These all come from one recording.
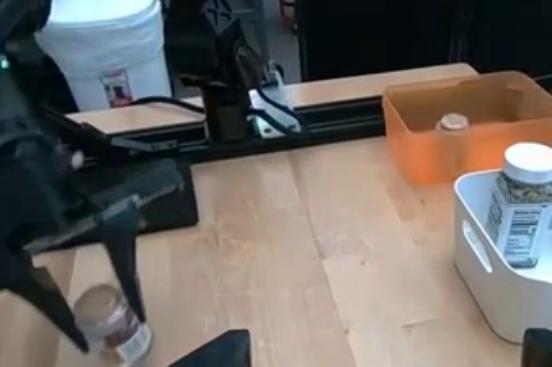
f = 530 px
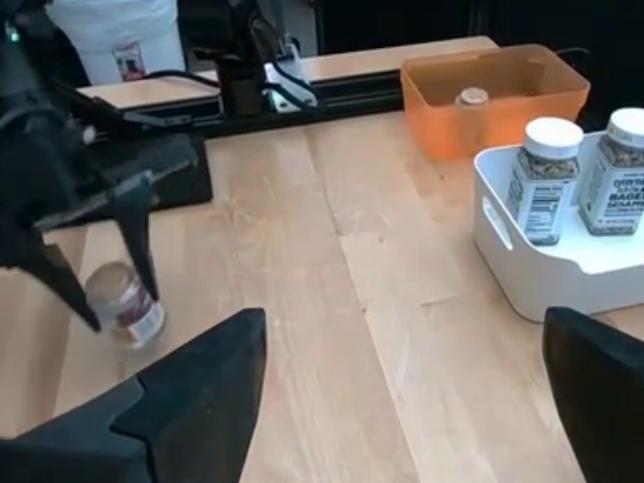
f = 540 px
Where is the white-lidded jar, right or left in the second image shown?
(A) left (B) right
B
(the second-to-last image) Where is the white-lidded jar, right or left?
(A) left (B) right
B
